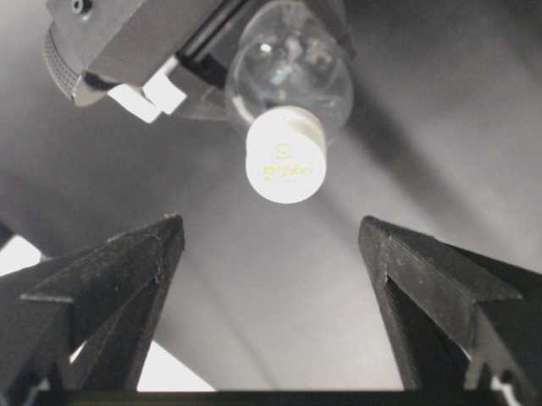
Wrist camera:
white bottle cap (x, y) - 285,156
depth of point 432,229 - 0.419 m
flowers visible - No
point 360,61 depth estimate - 0.364 m
